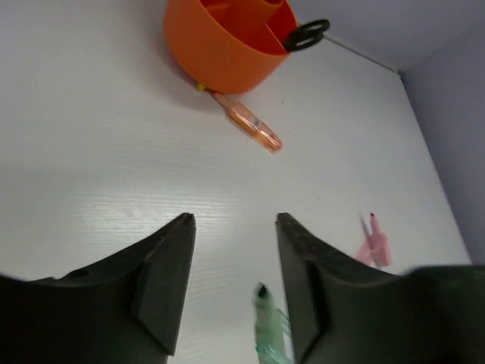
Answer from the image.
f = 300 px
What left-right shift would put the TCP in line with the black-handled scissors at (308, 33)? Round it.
8 cm to the right
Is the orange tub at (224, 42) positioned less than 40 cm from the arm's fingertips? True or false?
true
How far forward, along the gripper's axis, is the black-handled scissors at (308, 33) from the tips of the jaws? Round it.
25 cm
